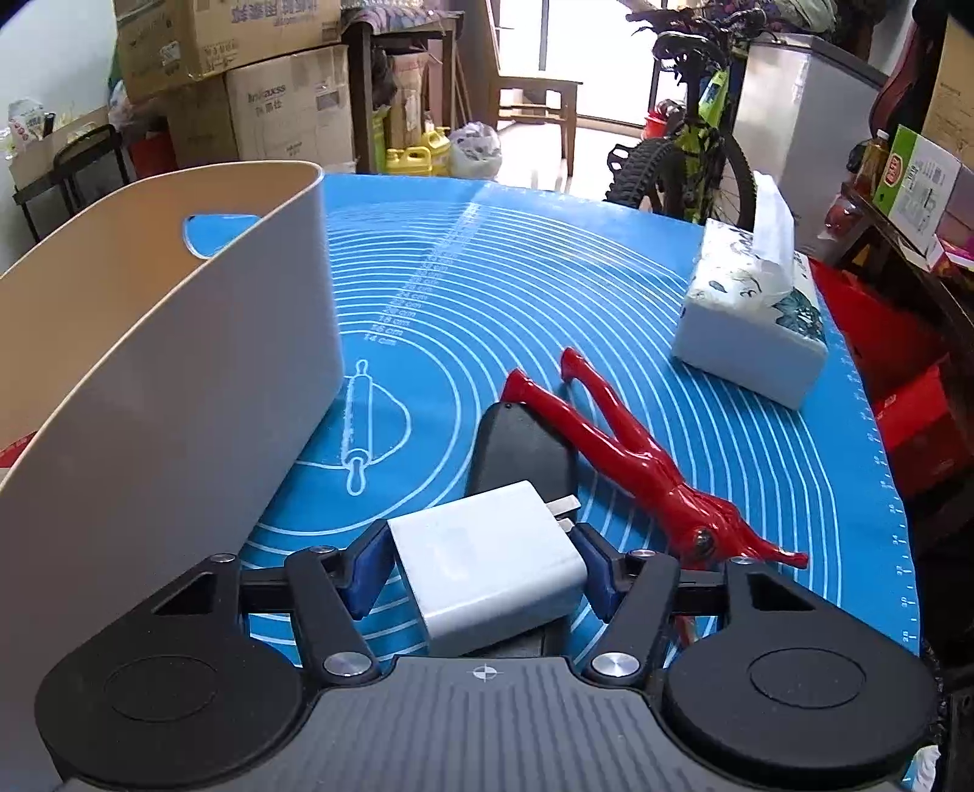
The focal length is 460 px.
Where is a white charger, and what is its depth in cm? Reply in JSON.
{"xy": [487, 564], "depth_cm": 11.3}
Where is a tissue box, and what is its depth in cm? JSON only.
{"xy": [749, 323], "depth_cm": 21.4}
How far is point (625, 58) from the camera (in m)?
2.059
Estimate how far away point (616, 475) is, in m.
0.183
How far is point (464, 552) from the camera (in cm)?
11.6
